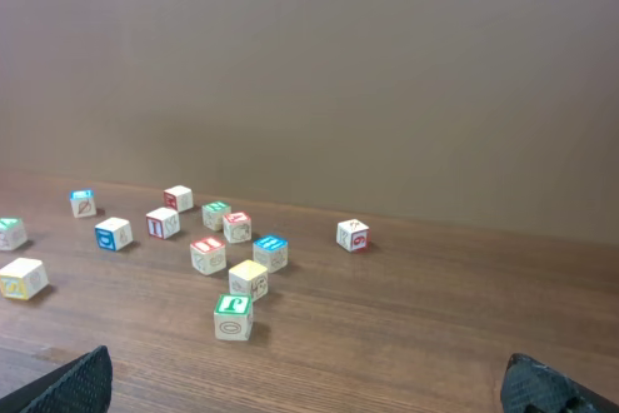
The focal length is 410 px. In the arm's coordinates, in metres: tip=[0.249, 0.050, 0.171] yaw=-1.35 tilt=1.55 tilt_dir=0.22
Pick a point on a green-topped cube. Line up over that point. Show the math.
Green-topped cube: pixel (234, 305)
Spot straight below the gripper: below the picture
Offset right in the picture ~ -0.062 m
Offset up in the picture ~ 0.225 m
Picture right, in the arm's axes = (cos(yaw), sin(yaw)) = (cos(-1.35), sin(-1.35)) = (0.219, -0.976)
Picture up, in the arm's axes = (-sin(yaw), cos(yaw)) = (0.976, 0.219)
Move = offset right * picture right + offset up * picture up = -0.062 * (0.219, -0.976) + 0.225 * (0.976, 0.219) = (0.206, 0.110) m
New position = tip + move = (0.249, 0.050) + (0.206, 0.110) = (0.455, 0.160) m
Length of the move = sqrt(0.206**2 + 0.110**2) = 0.234 m
Lined up before moving (within 0.02 m)? 0.234 >= 0.02, so no
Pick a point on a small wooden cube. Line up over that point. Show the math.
Small wooden cube: pixel (24, 275)
Spot straight below the gripper: below the picture
Offset right in the picture ~ -0.280 m
Offset up in the picture ~ 0.267 m
Picture right, in the arm's axes = (cos(yaw), sin(yaw)) = (cos(-1.35), sin(-1.35)) = (0.219, -0.976)
Picture up, in the arm's axes = (-sin(yaw), cos(yaw)) = (0.976, 0.219)
Move = offset right * picture right + offset up * picture up = -0.280 * (0.219, -0.976) + 0.267 * (0.976, 0.219) = (0.199, 0.332) m
New position = tip + move = (0.249, 0.050) + (0.199, 0.332) = (0.448, 0.382) m
Length of the move = sqrt(0.199**2 + 0.332**2) = 0.387 m
Lined up before moving (within 0.02 m)? 0.387 >= 0.02, so no
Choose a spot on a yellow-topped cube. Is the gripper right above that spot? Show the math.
Yellow-topped cube: pixel (249, 273)
Spot straight below the gripper: below the picture
Offset right in the picture ~ -0.056 m
Offset up in the picture ~ 0.283 m
Picture right, in the arm's axes = (cos(yaw), sin(yaw)) = (cos(-1.35), sin(-1.35)) = (0.219, -0.976)
Picture up, in the arm's axes = (-sin(yaw), cos(yaw)) = (0.976, 0.219)
Move = offset right * picture right + offset up * picture up = -0.056 * (0.219, -0.976) + 0.283 * (0.976, 0.219) = (0.264, 0.117) m
New position = tip + move = (0.249, 0.050) + (0.264, 0.117) = (0.513, 0.167) m
Length of the move = sqrt(0.264**2 + 0.117**2) = 0.289 m
Lined up (within 0.02 m)? 0.289 >= 0.02, so no
